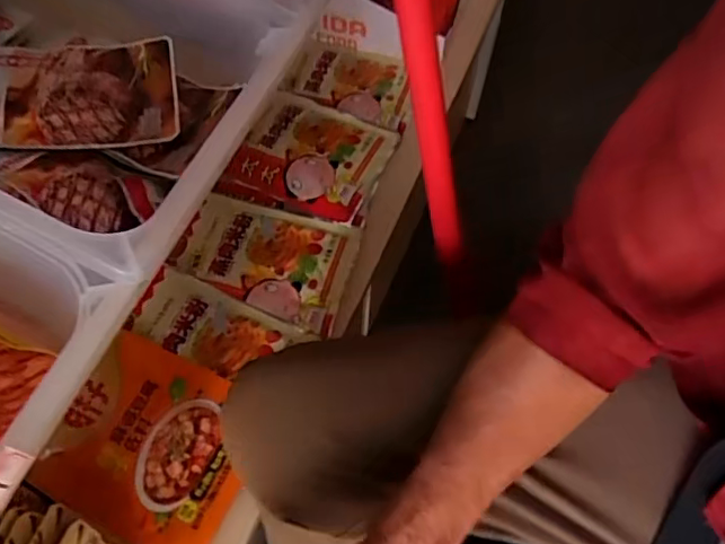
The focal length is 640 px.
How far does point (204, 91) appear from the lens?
16.51 inches

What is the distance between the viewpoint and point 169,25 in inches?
17.43

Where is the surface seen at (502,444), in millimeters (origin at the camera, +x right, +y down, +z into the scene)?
(71, 88, 342)

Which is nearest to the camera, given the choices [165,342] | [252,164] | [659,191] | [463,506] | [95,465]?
[659,191]

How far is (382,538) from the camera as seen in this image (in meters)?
0.322

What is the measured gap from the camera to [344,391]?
0.400m

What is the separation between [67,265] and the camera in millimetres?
286

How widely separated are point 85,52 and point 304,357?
244 mm

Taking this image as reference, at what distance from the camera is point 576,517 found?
0.396 metres

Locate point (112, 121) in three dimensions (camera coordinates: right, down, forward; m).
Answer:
(-0.151, -0.091, 0.374)

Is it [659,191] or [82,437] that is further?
[82,437]

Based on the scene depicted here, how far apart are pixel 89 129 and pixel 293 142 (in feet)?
1.135

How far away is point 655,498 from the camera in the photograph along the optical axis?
39.3 centimetres

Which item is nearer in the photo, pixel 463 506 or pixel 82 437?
pixel 463 506

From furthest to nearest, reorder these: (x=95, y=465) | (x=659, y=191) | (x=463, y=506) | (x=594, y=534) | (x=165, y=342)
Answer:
(x=165, y=342), (x=95, y=465), (x=594, y=534), (x=463, y=506), (x=659, y=191)

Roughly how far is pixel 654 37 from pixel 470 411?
1579 millimetres

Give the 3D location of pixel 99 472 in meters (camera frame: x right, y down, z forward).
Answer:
(-0.217, 0.165, 0.525)

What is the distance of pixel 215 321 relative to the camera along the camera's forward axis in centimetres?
59.4

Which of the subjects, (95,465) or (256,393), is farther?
(95,465)

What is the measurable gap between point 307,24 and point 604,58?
1351 millimetres

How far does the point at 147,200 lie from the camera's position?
36.1 cm

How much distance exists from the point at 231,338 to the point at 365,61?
0.441 metres

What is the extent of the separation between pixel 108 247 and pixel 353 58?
611mm
